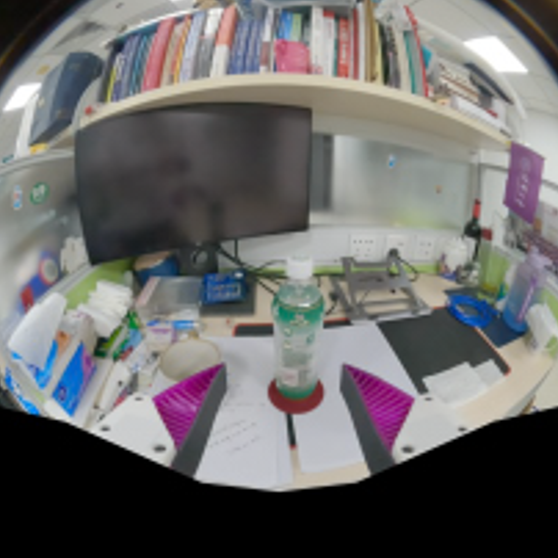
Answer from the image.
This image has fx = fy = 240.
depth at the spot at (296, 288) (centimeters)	26.2
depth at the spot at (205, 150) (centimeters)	44.2
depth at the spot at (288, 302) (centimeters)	26.1
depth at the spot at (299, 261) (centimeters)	25.4
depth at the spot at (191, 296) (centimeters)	51.3
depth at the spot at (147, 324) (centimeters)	46.9
